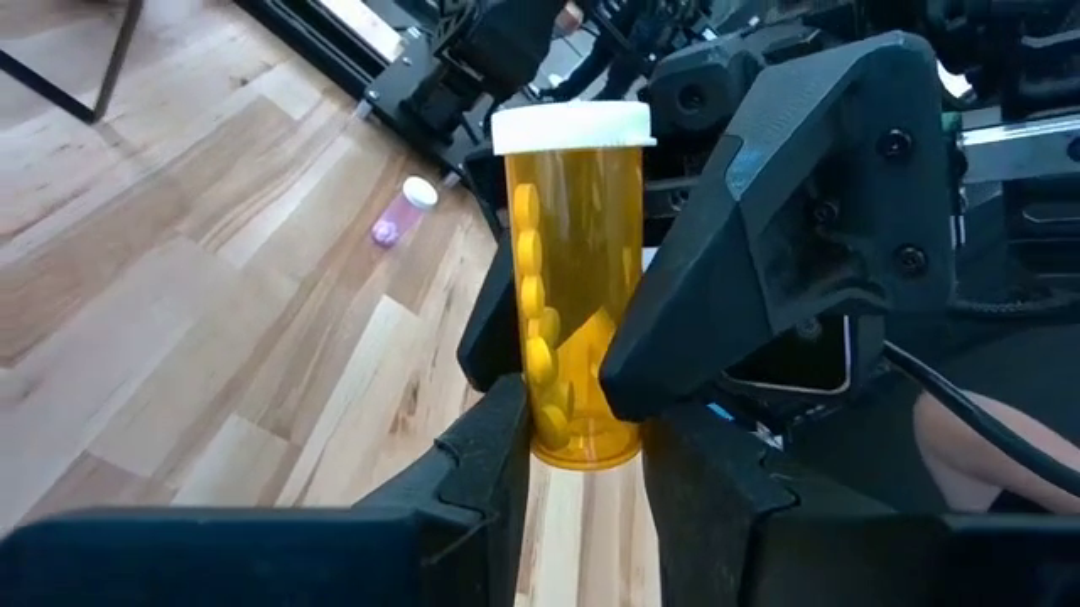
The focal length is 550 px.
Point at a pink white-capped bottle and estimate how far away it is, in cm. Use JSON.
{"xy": [417, 199], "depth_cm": 41.7}
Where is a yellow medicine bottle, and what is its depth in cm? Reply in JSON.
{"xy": [571, 144], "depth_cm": 8.4}
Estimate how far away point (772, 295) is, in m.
0.103
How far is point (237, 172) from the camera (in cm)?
38.7
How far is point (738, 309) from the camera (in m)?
0.098
